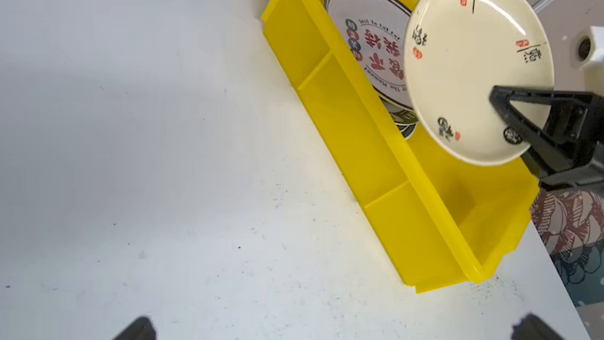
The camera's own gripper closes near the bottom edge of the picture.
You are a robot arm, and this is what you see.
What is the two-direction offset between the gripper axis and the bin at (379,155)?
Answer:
50 millimetres right, 108 millimetres down
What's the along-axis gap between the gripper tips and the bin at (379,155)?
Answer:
roughly 262 millimetres
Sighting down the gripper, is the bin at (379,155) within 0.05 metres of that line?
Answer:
no
